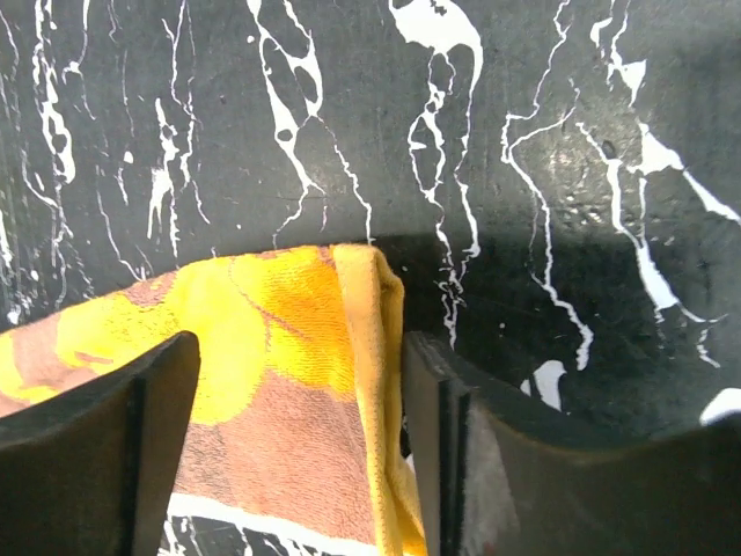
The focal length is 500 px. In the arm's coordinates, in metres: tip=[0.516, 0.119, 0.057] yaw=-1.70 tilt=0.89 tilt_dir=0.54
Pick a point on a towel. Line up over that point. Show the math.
Towel: at (291, 312)
Going straight down, the gripper lands at: (334, 326)
Error right in the image: about -0.020 m
Error up in the image: about 0.000 m
Image right, in the arm's axes = (cos(yaw), sin(yaw)) = (cos(-1.70), sin(-1.70)) = (-0.129, -0.992)
Image up, in the arm's axes = (-sin(yaw), cos(yaw)) = (0.992, -0.129)
Move = error right * image right + error up * image up = -0.020 * (-0.129, -0.992) + 0.000 * (0.992, -0.129) = (0.003, 0.020) m
Goal = tip + move = (0.516, 0.119) + (0.003, 0.020) = (0.519, 0.139) m
Length of the move = sqrt(0.003^2 + 0.020^2) = 0.02022 m
Lined up already (within 0.02 m)? 0.02022 >= 0.02, so no
